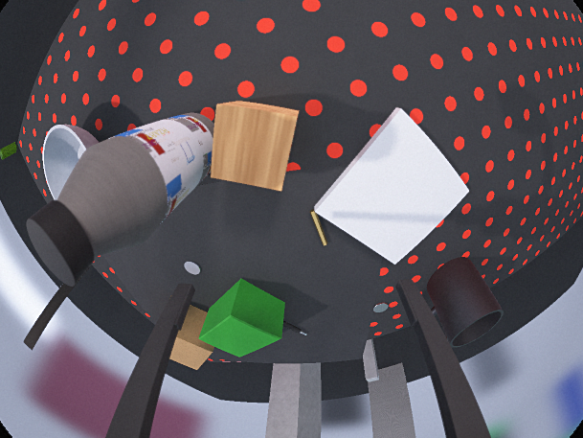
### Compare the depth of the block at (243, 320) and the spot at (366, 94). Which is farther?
That's the block at (243, 320).

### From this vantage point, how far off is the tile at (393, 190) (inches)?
It's about 6.2 in away.

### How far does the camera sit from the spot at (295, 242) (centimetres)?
Approximately 19.9 cm.

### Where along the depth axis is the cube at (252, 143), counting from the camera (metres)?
0.112 m.

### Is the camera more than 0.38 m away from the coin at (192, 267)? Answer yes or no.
no

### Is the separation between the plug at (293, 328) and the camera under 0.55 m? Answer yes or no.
yes

